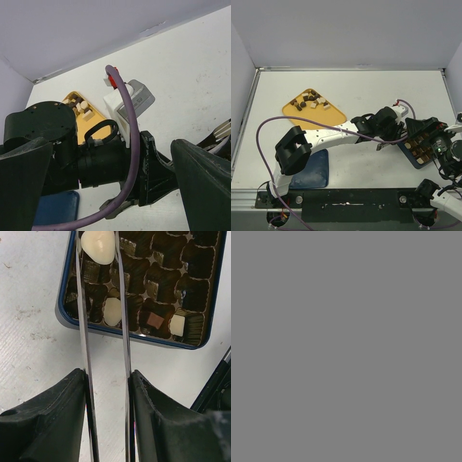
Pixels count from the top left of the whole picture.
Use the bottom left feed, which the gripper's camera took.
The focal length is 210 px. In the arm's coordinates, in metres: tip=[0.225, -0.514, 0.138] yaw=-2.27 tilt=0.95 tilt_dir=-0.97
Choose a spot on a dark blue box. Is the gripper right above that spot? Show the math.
Dark blue box: at (64, 317)
Going straight down, the gripper lands at: (77, 363)
Gap right in the image: about -0.023 m
Gap up in the image: about 0.047 m
Image right, in the arm's axes = (cos(yaw), sin(yaw)) = (cos(-2.27), sin(-2.27)) = (-0.644, -0.765)
Image up, in the arm's axes = (-sin(yaw), cos(yaw)) = (0.765, -0.644)
Move = gap right * image right + gap up * image up = -0.023 * (-0.644, -0.765) + 0.047 * (0.765, -0.644) = (0.051, -0.013) m
Target = tip + move = (0.225, -0.514) + (0.051, -0.013) = (0.276, -0.527) m
Length of the move = sqrt(0.051^2 + (-0.013)^2) = 0.053 m
Lined up (within 0.02 m)? 0.053 >= 0.02, so no
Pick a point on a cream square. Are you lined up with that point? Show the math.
Cream square: at (177, 325)
Going straight down, the gripper lands at: (77, 363)
Gap right in the image: about 0.132 m
Gap up in the image: about 0.052 m
Image right, in the arm's axes = (cos(yaw), sin(yaw)) = (cos(-2.27), sin(-2.27)) = (-0.644, -0.765)
Image up, in the arm's axes = (-sin(yaw), cos(yaw)) = (0.765, -0.644)
Move = gap right * image right + gap up * image up = 0.132 * (-0.644, -0.765) + 0.052 * (0.765, -0.644) = (-0.045, -0.134) m
Target = tip + move = (0.225, -0.514) + (-0.045, -0.134) = (0.180, -0.648) m
Length of the move = sqrt((-0.045)^2 + (-0.134)^2) = 0.141 m
Lined up (within 0.02 m)? 0.141 >= 0.02, so no
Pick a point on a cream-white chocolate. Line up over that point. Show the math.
Cream-white chocolate: at (98, 246)
Going straight down, the gripper lands at: (77, 363)
Gap right in the image: about -0.009 m, ignoring height (the point only appears right of the landing spot because of the viewpoint)
Gap up in the image: about 0.087 m
Image right, in the arm's axes = (cos(yaw), sin(yaw)) = (cos(-2.27), sin(-2.27)) = (-0.644, -0.765)
Image up, in the arm's axes = (-sin(yaw), cos(yaw)) = (0.765, -0.644)
Move = gap right * image right + gap up * image up = -0.009 * (-0.644, -0.765) + 0.087 * (0.765, -0.644) = (0.072, -0.049) m
Target = tip + move = (0.225, -0.514) + (0.072, -0.049) = (0.297, -0.563) m
Length of the move = sqrt(0.072^2 + (-0.049)^2) = 0.087 m
Lined up to begin with (within 0.02 m)? 0.087 >= 0.02, so no
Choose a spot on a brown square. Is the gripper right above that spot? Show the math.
Brown square: at (154, 320)
Going straight down, the gripper lands at: (77, 363)
Gap right in the image: about 0.088 m
Gap up in the image: about 0.054 m
Image right, in the arm's axes = (cos(yaw), sin(yaw)) = (cos(-2.27), sin(-2.27)) = (-0.644, -0.765)
Image up, in the arm's axes = (-sin(yaw), cos(yaw)) = (0.765, -0.644)
Move = gap right * image right + gap up * image up = 0.088 * (-0.644, -0.765) + 0.054 * (0.765, -0.644) = (-0.015, -0.102) m
Target = tip + move = (0.225, -0.514) + (-0.015, -0.102) = (0.210, -0.616) m
Length of the move = sqrt((-0.015)^2 + (-0.102)^2) = 0.103 m
Lined up (within 0.02 m)? 0.103 >= 0.02, so no
